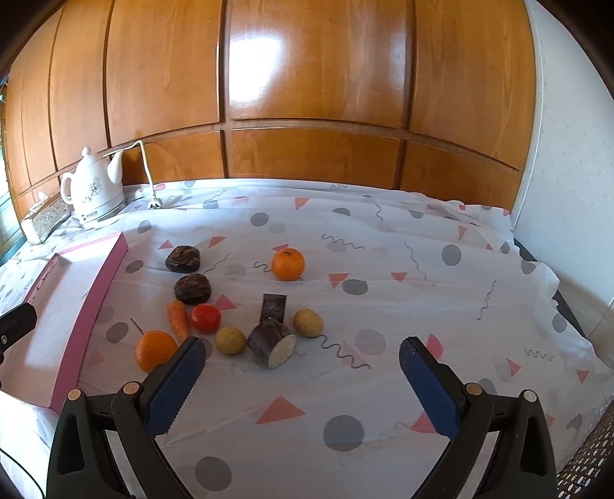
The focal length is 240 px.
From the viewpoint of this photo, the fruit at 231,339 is 18.4cm away.
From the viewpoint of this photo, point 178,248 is 27.9cm away.
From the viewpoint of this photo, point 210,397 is 15.6cm away.
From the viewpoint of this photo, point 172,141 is 43.3cm away.
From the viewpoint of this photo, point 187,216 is 36.8cm away.
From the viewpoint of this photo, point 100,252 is 29.3cm away.
